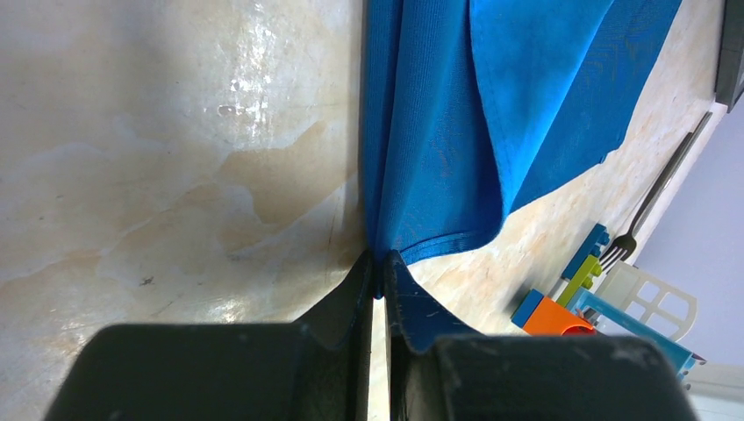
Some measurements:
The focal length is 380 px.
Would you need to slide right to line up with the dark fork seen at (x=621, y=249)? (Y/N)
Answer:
Y.
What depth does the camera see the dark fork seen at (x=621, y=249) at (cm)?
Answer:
46.7
